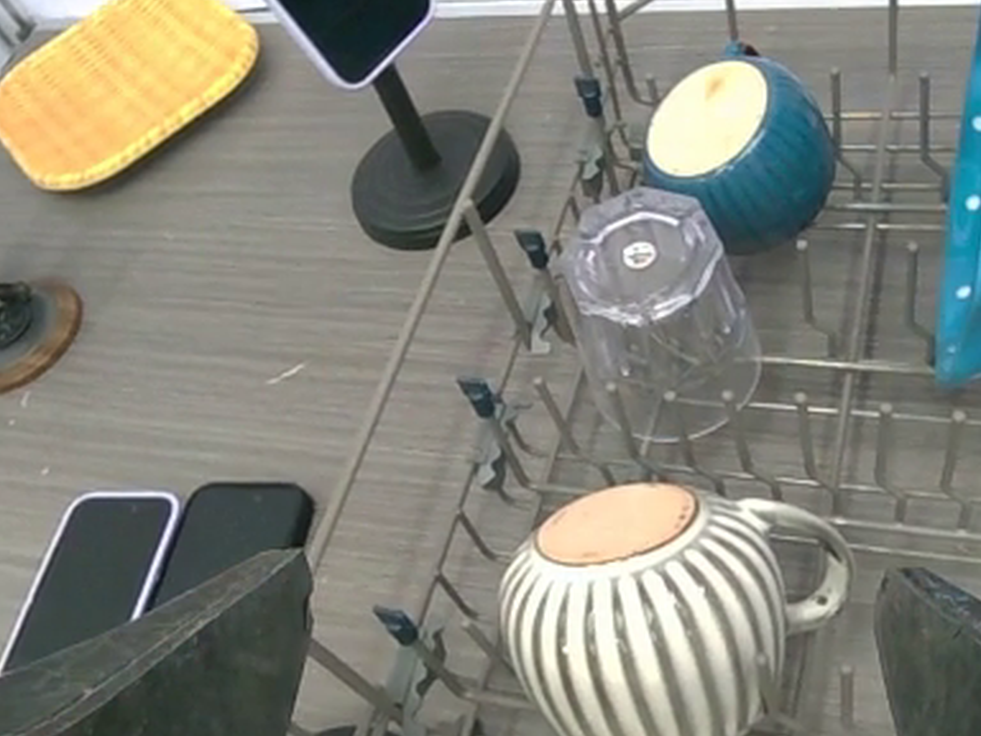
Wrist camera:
- If a cover slid in from the right edge of the image, would the striped mug at 650,617 be hidden after or before the black phone at 236,522?
- before
- If a line-scan sensor read this frame column by column starting from the left edge, which would it capture first, the black phone at 236,522 or the striped mug at 650,617?
- the black phone
